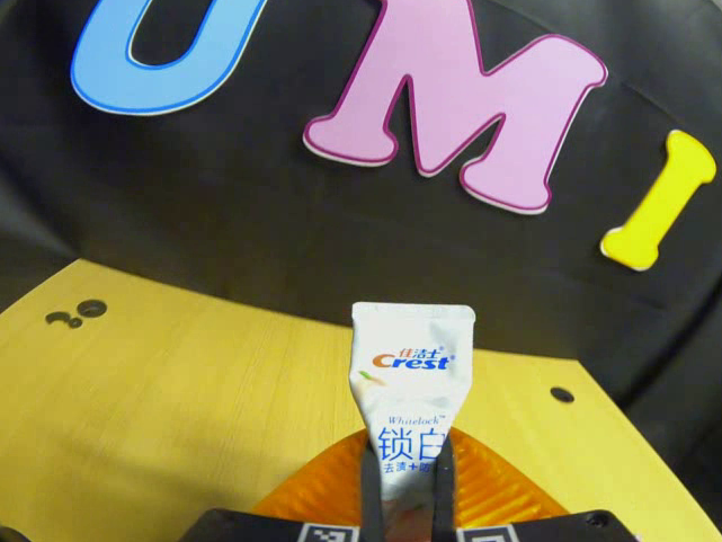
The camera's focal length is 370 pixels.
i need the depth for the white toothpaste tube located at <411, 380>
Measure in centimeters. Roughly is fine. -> 13
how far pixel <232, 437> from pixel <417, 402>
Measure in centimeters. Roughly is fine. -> 33
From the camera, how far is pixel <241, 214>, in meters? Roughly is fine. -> 0.50
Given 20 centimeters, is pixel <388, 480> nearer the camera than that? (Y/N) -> Y.
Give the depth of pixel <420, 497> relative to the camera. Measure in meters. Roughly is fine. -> 0.11
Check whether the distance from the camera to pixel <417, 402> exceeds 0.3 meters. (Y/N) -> N.
